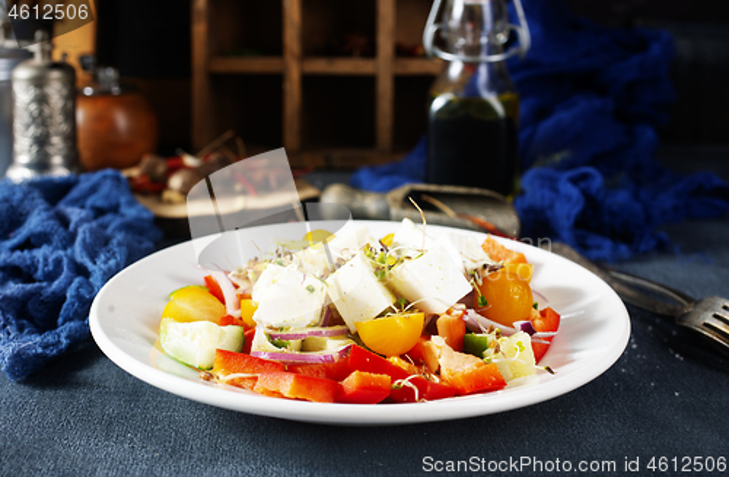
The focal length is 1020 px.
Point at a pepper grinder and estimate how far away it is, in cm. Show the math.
Location: (44, 115)
Opposite edges: (43, 174), (44, 31)
Size in pixels = √((44 - 43)² + (174 - 31)²) = 143 px
Physical size ≈ 11.8 cm
Distance from the camera = focal length × physical size / size in pixels = 1020 × 11.8 / 143 = 84.2 cm
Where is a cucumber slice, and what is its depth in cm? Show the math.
Location: (199, 340)
Opposite edges: (159, 339), (242, 343)
Size in pixels = √((242 - 159)² + (343 - 339)²) = 83 px
Physical size ≈ 3.9 cm
Distance from the camera = focal length × physical size / size in pixels = 1020 × 3.9 / 83 = 47.9 cm
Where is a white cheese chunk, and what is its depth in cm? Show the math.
Location: (430, 280)
Opposite edges: (390, 276), (470, 285)
Size in pixels = √((470 - 390)² + (285 - 276)²) = 81 px
Physical size ≈ 4.0 cm
Distance from the camera = focal length × physical size / size in pixels = 1020 × 4.0 / 81 = 50.4 cm
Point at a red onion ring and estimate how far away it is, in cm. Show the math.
Location: (309, 333)
Opposite edges: (269, 334), (349, 330)
Size in pixels = √((349 - 269)² + (334 - 330)²) = 80 px
Physical size ≈ 3.9 cm
Distance from the camera = focal length × physical size / size in pixels = 1020 × 3.9 / 80 = 49.7 cm
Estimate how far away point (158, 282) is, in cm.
55.8
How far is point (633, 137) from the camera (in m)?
0.957
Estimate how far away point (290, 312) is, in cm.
48.6
